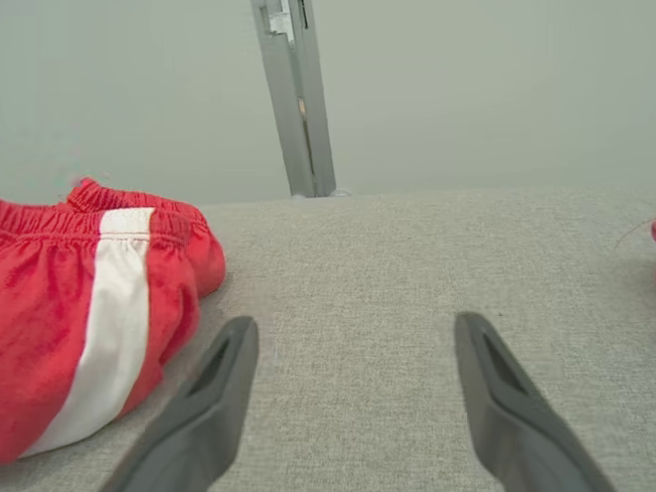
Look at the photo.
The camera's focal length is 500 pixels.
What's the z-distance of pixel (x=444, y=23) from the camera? 0.644 m or so.
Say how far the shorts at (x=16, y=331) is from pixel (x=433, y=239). Around 0.253 m.
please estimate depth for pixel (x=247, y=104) 0.731 m, roughly.
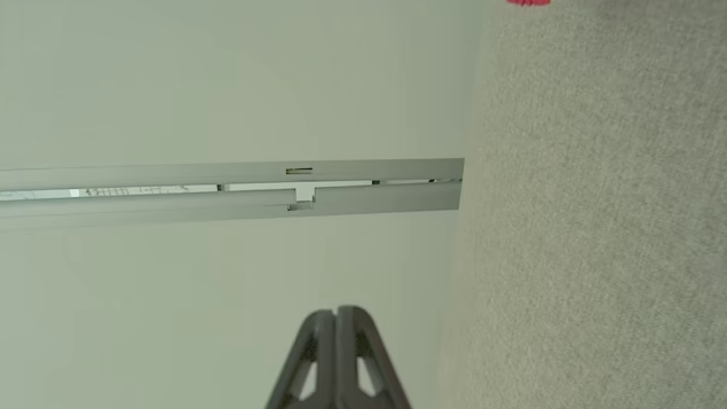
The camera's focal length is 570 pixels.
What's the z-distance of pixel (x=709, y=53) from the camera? 0.182 m or so.
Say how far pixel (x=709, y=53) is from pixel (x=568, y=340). Around 0.130 m.
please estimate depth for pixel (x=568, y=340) 0.257 m, roughly.
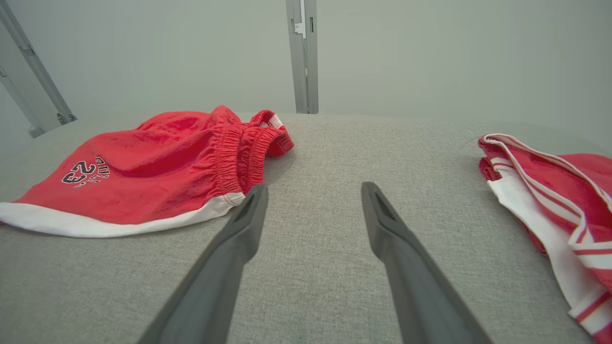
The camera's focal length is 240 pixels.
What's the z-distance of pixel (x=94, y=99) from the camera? 0.887 m or so.
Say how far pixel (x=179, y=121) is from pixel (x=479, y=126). Around 0.465 m.
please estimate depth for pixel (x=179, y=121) 0.324 m, roughly.
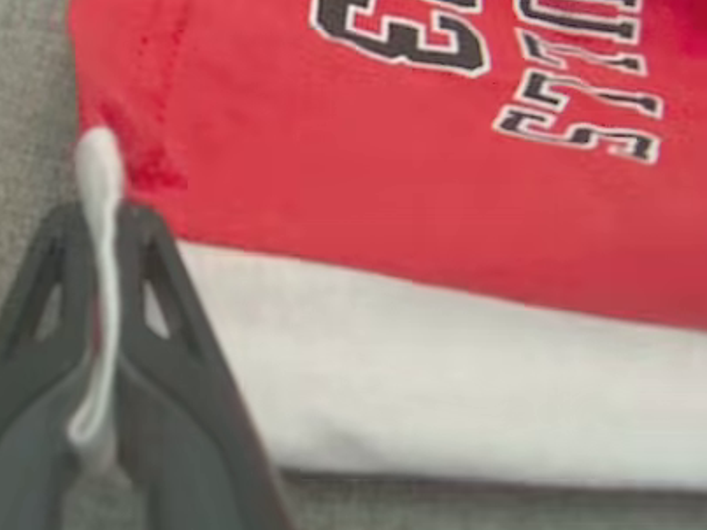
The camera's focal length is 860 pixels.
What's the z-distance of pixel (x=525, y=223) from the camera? 0.142 m or so.
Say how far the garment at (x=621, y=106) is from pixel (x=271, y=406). Around 0.086 m.
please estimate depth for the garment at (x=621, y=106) 0.163 m, roughly.
